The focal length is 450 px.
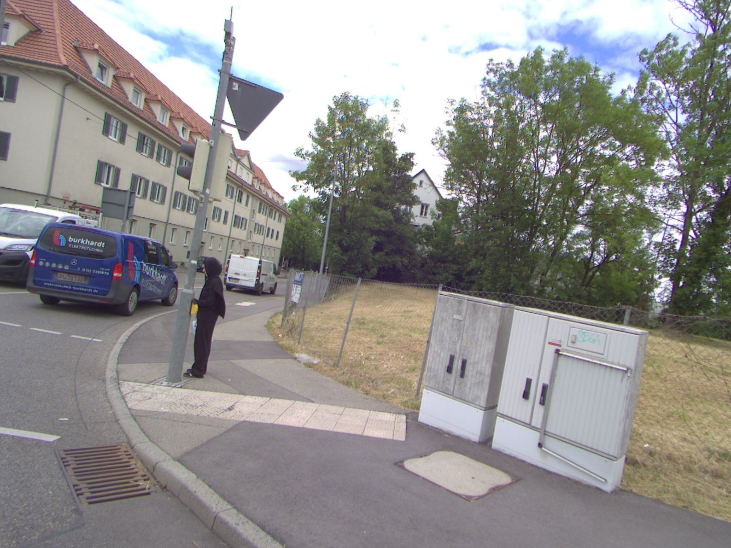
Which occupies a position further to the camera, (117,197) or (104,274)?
(117,197)

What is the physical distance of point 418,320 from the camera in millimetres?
14307

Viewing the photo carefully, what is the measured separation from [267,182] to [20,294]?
231ft

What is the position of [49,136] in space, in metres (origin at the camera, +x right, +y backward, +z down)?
(-16.27, -24.30, -6.81)

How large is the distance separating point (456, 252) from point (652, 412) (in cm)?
2794

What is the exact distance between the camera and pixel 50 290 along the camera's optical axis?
9.62m

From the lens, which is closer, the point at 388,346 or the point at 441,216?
the point at 388,346

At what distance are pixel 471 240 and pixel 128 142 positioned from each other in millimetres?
23990

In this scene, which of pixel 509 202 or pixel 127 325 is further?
pixel 509 202

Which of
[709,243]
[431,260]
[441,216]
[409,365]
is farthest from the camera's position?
[441,216]

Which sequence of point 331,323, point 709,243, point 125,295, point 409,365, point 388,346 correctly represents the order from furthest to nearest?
point 709,243, point 331,323, point 125,295, point 388,346, point 409,365

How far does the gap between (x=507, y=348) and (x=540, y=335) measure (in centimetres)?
48

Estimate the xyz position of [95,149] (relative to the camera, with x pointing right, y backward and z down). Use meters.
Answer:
(-16.02, -27.89, -7.08)

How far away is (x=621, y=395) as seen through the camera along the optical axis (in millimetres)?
3679

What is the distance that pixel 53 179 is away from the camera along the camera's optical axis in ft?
81.5

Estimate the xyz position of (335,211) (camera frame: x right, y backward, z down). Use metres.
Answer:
(-1.84, -27.94, -3.64)

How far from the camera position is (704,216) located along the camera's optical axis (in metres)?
17.0

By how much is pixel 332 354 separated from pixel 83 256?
5675 millimetres

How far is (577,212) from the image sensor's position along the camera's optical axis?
29.6m

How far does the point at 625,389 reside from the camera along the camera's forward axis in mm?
3661

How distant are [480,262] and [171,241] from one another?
26.8 meters

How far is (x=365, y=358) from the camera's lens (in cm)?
844

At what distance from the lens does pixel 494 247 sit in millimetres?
30198
